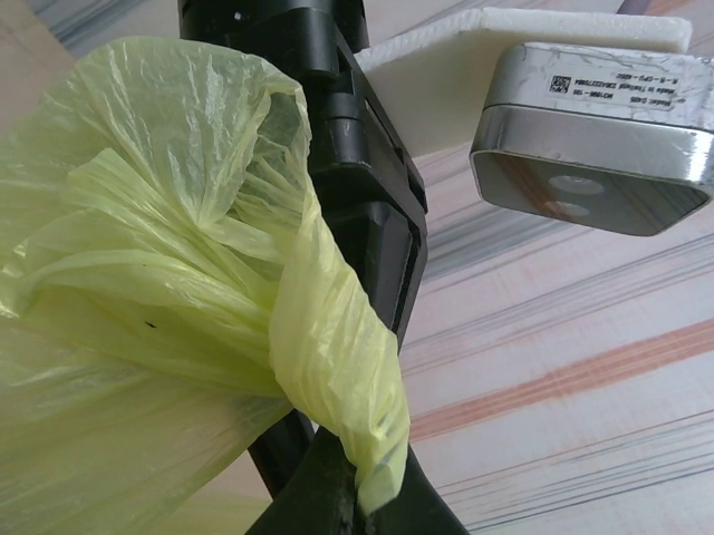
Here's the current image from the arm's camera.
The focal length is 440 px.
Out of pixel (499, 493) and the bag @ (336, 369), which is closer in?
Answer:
the bag @ (336, 369)
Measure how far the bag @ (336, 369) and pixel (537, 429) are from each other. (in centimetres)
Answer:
about 58.2 cm
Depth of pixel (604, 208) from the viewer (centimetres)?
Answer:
about 8.9 cm
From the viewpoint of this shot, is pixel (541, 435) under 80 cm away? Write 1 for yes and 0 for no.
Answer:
1
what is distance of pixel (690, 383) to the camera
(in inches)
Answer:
about 20.9 in
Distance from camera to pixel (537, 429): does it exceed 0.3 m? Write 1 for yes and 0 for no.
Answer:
1
